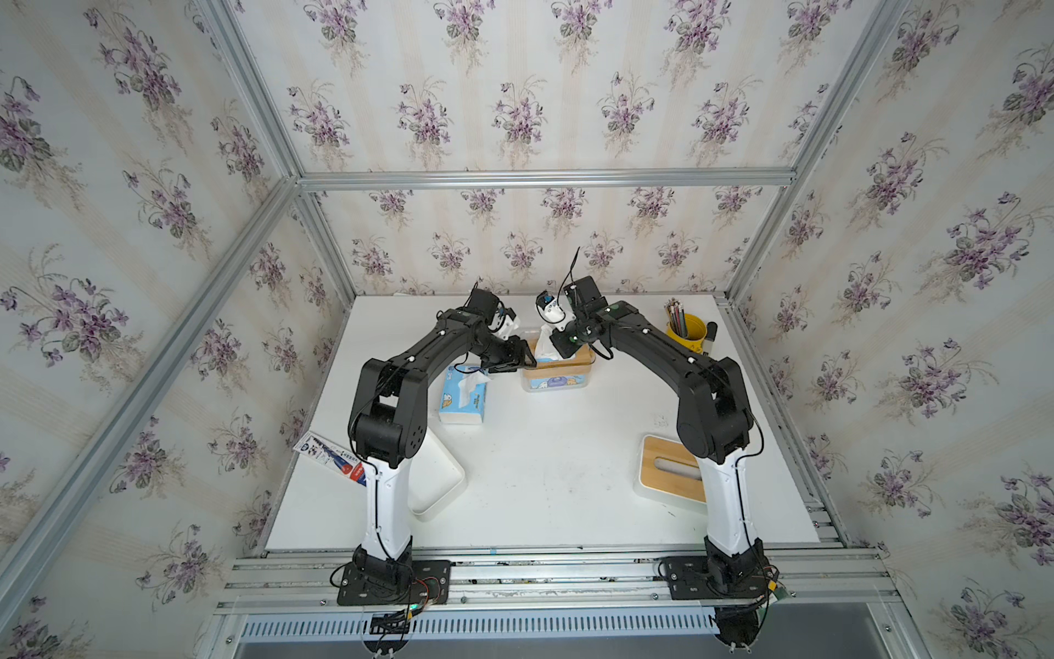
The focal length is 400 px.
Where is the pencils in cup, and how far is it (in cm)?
(674, 311), 97.0 cm
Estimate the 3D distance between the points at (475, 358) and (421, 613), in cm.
46.6
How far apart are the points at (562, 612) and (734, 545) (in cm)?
32.6
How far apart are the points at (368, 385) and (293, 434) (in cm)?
57.0
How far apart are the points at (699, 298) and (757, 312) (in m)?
0.168
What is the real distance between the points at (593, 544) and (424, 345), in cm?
52.3
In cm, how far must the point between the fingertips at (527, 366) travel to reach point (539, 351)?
5.5
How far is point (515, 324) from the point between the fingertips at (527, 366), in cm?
10.7
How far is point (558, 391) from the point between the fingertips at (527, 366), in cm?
11.2
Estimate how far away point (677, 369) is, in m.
0.593
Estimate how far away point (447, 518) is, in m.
0.840
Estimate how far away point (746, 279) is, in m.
1.210
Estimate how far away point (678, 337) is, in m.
0.989
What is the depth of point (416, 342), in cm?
64.1
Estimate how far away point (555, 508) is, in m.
0.839
